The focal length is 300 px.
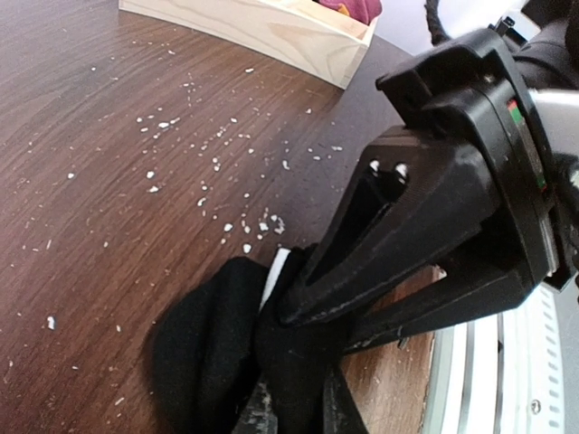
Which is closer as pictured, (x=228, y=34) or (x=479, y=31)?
(x=479, y=31)

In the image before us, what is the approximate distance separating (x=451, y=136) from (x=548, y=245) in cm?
5.2

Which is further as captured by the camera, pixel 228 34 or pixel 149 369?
pixel 228 34

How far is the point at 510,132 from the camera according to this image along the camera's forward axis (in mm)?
63

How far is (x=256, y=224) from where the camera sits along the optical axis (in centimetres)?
14.2

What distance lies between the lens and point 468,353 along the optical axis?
5.51 inches

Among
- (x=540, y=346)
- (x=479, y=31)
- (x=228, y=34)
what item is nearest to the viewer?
(x=479, y=31)

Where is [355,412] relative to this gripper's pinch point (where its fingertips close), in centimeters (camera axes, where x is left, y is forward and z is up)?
(-1.3, -2.8, 0.5)

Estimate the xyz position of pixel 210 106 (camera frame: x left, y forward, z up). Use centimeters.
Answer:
(5.6, 18.1, 7.7)

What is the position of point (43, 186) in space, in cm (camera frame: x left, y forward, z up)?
(12.1, 11.0, 1.8)

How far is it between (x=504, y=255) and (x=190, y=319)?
107mm

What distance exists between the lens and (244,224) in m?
0.139

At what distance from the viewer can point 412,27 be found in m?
0.497

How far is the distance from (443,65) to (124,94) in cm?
18.3

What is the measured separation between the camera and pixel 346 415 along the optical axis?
0.065 meters

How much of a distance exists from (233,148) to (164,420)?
138 millimetres

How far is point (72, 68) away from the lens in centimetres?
16.1

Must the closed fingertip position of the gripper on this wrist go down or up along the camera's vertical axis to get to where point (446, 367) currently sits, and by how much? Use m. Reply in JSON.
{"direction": "down", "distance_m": 0.020}

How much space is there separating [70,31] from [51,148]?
175 millimetres

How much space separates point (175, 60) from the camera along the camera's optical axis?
0.202 m

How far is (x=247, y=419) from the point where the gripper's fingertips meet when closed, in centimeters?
3.3

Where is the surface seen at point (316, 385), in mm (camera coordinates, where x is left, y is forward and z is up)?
(-5, 77, -45)

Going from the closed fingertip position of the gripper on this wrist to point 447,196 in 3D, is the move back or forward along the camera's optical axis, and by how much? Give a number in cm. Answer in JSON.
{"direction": "back", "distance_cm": 2.5}

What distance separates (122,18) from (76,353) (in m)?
0.309

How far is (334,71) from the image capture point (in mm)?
251

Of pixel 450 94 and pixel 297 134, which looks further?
pixel 297 134

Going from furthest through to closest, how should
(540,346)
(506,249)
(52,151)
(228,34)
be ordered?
(228,34) > (540,346) > (52,151) > (506,249)
